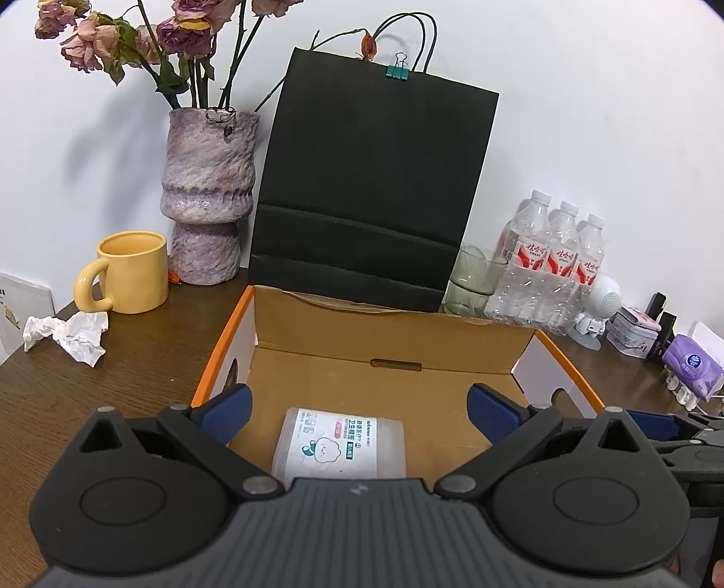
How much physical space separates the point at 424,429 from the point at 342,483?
0.822 ft

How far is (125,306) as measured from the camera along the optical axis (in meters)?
0.332

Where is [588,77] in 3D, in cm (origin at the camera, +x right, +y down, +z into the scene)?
(38.6, -38.3, 37.5)

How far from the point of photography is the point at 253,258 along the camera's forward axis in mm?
407

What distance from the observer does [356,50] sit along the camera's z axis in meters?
0.372

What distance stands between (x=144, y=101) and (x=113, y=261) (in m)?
0.323

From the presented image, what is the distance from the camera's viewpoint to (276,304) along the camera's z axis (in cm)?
32.3

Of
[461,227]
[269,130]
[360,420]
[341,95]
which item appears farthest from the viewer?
[269,130]

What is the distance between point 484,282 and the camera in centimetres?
49.3

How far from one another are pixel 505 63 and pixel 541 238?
0.284 m

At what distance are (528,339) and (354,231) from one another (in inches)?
9.73

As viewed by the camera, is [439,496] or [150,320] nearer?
[439,496]

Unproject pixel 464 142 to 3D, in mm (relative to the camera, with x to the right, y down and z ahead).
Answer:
(121, -187, 349)

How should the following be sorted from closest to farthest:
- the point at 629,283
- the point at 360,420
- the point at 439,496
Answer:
1. the point at 439,496
2. the point at 360,420
3. the point at 629,283

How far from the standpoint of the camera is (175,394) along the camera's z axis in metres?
0.259

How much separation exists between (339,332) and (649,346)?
67.3cm

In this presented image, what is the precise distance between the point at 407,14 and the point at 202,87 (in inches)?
11.48

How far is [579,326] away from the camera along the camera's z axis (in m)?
0.544

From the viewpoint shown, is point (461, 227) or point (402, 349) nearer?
point (402, 349)

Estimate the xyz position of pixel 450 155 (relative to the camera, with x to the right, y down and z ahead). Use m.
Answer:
(0.104, -0.171, 0.357)

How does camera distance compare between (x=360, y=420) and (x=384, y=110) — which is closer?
(x=360, y=420)

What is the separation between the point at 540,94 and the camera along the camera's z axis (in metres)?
0.403

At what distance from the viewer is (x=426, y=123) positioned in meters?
0.346
